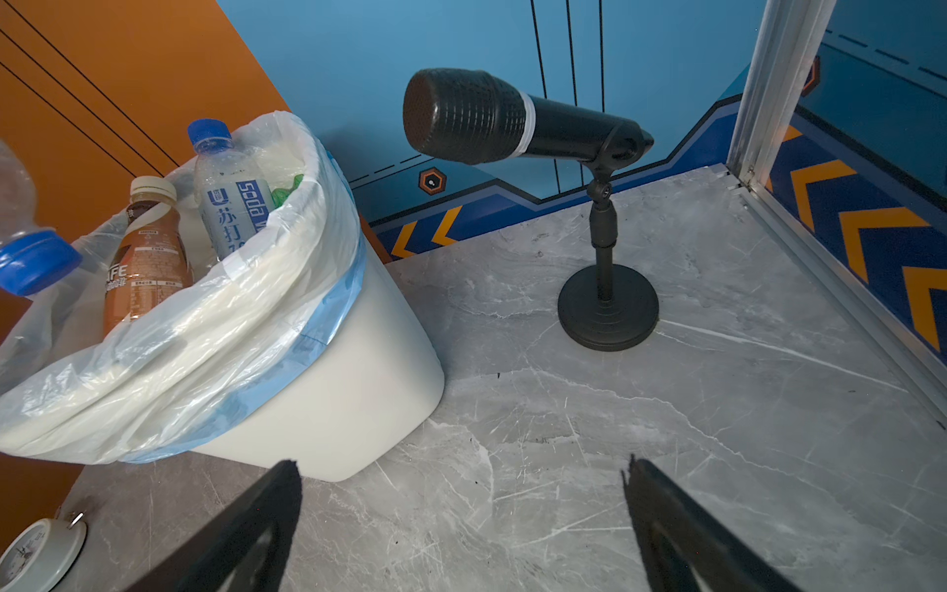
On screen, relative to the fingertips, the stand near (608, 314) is higher.
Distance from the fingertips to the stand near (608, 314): 343 mm.
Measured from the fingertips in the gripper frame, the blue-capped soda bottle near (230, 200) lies 196 mm to the left, 21 mm up and 227 mm forward.
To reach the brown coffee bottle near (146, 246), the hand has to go left.
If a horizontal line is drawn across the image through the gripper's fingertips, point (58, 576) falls below it.
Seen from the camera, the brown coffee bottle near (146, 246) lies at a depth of 280 mm.
